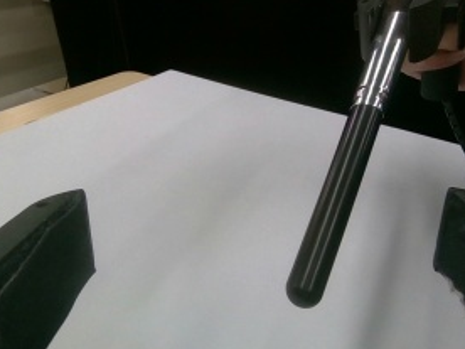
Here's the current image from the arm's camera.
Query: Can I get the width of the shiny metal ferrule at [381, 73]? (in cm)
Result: 1.2cm
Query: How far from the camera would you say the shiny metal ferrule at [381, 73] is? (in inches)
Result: 5.4in
